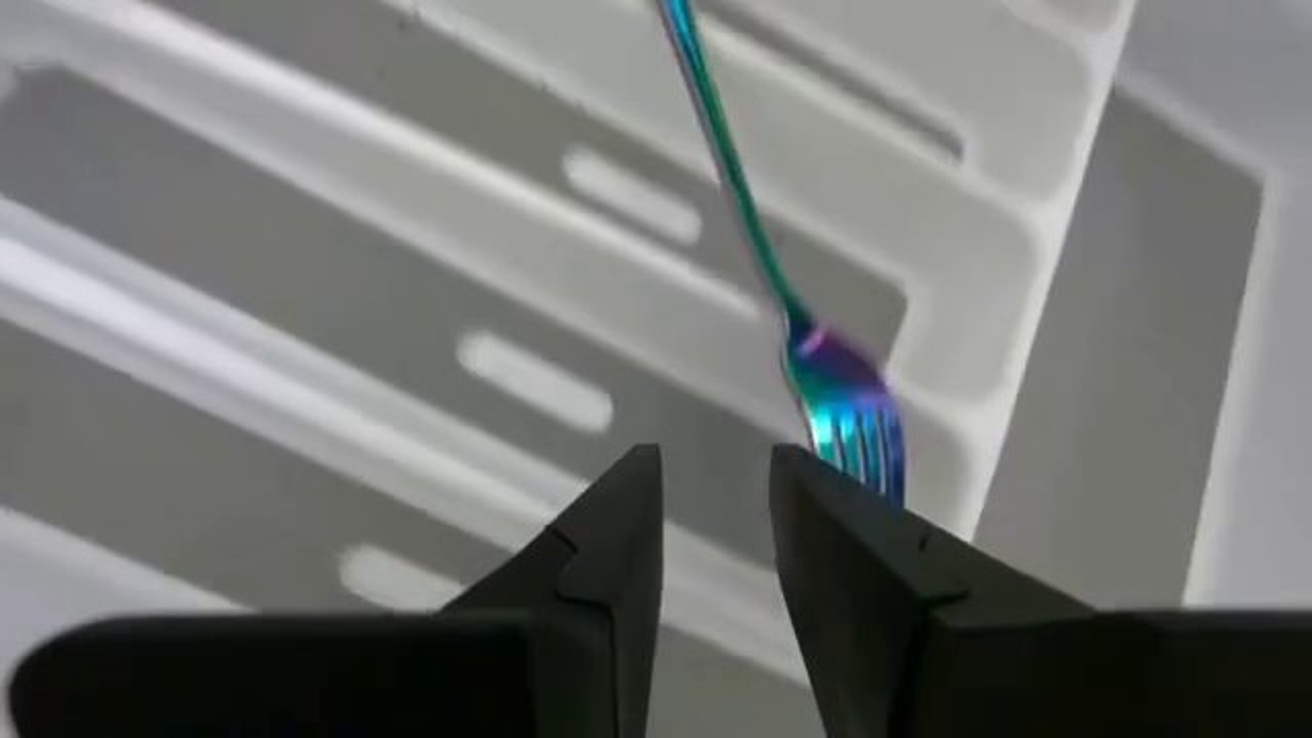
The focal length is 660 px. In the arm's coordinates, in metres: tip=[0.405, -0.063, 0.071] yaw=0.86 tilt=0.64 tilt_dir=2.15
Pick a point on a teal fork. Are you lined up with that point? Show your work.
Teal fork: at (749, 226)
Where the gripper would land, going straight down: (635, 504)
Gap right in the image ≈ 0.035 m
Gap up in the image ≈ 0.085 m
Image right, in the arm's axes = (cos(yaw), sin(yaw)) = (cos(0.86), sin(0.86)) = (0.652, 0.758)
Image up, in the arm's axes = (-sin(yaw), cos(yaw)) = (-0.758, 0.652)
Move = gap right × image right + gap up × image up = 0.035 × (0.652, 0.758) + 0.085 × (-0.758, 0.652) = (-0.042, 0.082) m
Goal = tip + move = (0.405, -0.063) + (-0.042, 0.082) = (0.363, 0.019) m
Length of the move = √((-0.042)² + 0.082²) = 0.092 m
Lined up (within 0.02 m)? 0.092 ≥ 0.02, so no
